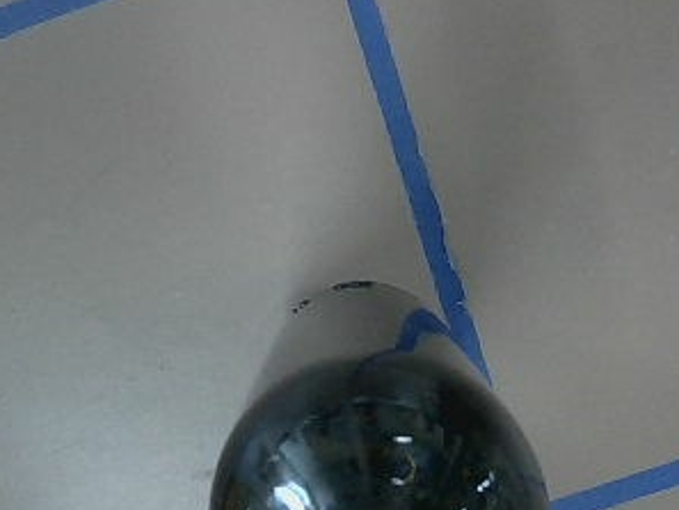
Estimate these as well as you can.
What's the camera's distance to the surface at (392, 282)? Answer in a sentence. The surface at (392, 282) lies at roughly 39.3 cm from the camera.
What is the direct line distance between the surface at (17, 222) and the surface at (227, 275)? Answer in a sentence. The segment joining the surface at (17, 222) and the surface at (227, 275) has a length of 7.8 cm.
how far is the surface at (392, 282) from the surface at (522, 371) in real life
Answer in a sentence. A string stretched from the surface at (522, 371) to the surface at (392, 282) would measure 6.0 cm.
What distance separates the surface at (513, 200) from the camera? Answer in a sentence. The z-distance from the camera to the surface at (513, 200) is 39.2 cm.
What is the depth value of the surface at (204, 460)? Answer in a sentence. The camera sees the surface at (204, 460) at a depth of 39.9 cm.
